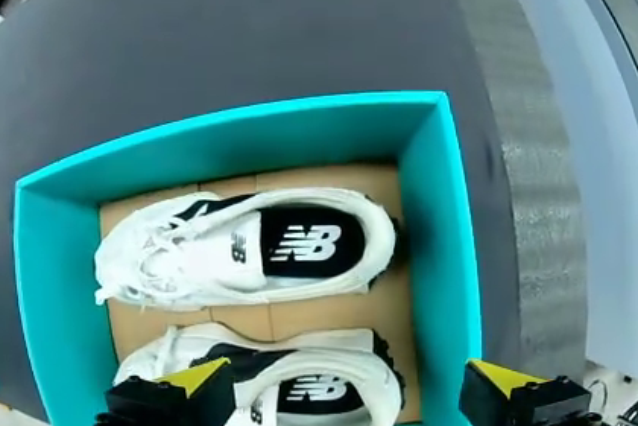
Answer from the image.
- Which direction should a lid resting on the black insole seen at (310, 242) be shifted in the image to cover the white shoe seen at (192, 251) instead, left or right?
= left
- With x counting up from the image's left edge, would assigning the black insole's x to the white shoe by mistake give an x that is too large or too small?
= too large
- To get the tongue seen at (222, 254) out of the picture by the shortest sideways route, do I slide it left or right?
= left
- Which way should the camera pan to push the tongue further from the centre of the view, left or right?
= right
